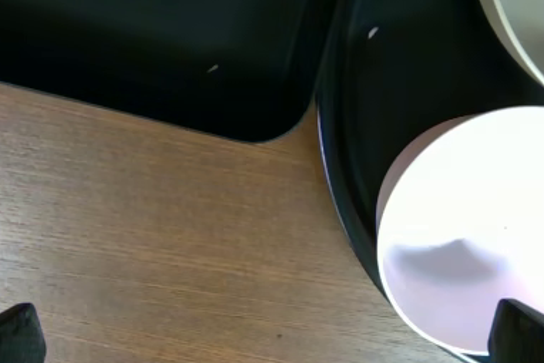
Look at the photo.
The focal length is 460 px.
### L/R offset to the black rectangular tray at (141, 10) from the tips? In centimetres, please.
6.2 centimetres to the left

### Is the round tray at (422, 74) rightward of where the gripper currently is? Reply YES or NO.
YES

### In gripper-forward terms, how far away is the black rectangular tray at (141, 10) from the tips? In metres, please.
0.161 metres

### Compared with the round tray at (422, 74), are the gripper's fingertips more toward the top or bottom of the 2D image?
bottom

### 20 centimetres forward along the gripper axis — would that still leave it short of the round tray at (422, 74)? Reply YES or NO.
NO

